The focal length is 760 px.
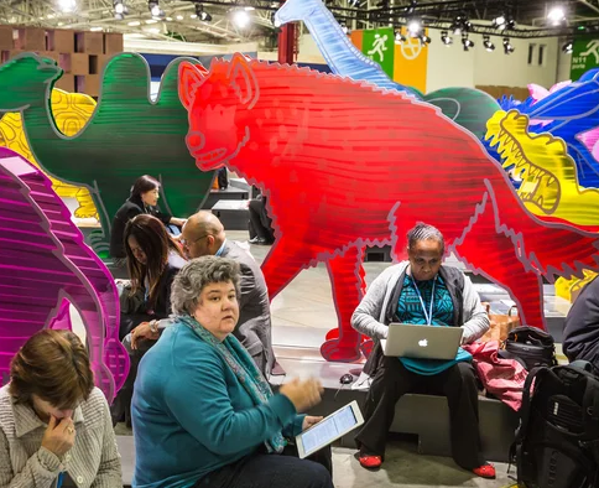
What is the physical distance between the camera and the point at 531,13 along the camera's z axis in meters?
20.7

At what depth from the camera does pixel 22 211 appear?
2771 mm

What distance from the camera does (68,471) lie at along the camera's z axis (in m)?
2.21

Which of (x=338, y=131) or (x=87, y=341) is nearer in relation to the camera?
(x=87, y=341)

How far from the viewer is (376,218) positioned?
197 inches

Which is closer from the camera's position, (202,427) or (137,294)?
(202,427)

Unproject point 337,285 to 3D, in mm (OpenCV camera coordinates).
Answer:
(255, 281, 5149)

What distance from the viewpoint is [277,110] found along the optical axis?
16.5 ft

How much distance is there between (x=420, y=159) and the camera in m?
4.96

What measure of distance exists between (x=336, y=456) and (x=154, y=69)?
12171mm

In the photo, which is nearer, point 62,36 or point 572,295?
point 572,295

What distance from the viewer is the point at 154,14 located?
15435 mm

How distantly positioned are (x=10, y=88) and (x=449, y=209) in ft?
12.9

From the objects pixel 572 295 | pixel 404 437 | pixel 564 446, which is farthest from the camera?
pixel 572 295

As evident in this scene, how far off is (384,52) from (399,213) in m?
13.3

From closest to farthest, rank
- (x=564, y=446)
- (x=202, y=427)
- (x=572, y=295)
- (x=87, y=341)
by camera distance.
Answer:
(x=202, y=427) < (x=87, y=341) < (x=564, y=446) < (x=572, y=295)

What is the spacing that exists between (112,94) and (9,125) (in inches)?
91.9

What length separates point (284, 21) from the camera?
575 cm

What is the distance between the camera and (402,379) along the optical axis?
3959mm

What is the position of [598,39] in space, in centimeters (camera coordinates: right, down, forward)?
(812, -557, 2100)

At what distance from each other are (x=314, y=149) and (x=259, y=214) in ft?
18.4

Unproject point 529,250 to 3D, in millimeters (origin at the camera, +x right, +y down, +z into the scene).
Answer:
(1484, 44, 4965)

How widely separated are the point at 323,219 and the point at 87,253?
7.47ft
